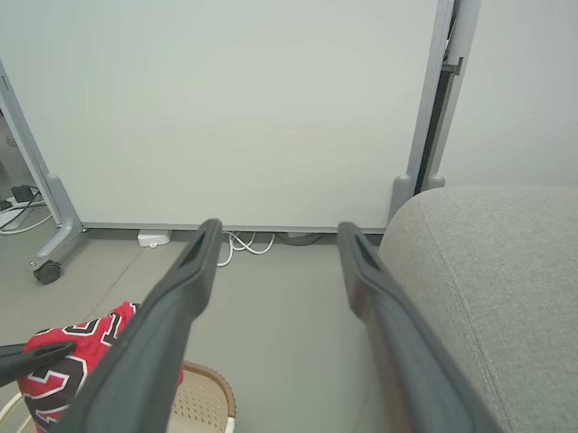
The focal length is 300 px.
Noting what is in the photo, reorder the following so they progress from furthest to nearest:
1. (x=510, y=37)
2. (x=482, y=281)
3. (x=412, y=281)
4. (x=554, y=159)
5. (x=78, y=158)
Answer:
(x=78, y=158), (x=554, y=159), (x=510, y=37), (x=412, y=281), (x=482, y=281)

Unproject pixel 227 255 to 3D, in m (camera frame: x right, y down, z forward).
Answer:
(-0.178, 0.113, 0.848)

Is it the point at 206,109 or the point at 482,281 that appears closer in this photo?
the point at 482,281

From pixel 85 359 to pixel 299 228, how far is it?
2.114ft

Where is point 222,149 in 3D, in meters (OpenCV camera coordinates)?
(-0.166, -0.167, 0.722)

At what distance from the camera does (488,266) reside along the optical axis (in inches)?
11.83

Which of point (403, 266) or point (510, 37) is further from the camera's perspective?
point (510, 37)

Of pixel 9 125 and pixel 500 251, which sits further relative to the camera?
pixel 9 125

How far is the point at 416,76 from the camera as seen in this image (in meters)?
0.603

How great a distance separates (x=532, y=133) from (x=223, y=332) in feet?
2.685

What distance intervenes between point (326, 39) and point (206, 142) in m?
0.352

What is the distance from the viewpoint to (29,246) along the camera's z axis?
91.5 centimetres

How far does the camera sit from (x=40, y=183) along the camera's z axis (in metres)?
0.814

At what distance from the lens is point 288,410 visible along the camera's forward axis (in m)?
0.510

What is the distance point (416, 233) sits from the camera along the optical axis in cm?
40.1

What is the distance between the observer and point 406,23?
553mm

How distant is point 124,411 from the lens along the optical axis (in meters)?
0.051

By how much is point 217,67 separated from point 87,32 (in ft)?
0.937

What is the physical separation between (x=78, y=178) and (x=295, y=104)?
0.640 meters

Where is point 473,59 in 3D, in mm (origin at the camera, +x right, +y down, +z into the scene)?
(367, -314, 576)

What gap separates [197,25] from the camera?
0.576 m

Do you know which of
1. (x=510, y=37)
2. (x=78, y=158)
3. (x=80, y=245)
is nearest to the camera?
(x=510, y=37)

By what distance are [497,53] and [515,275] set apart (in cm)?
51.0
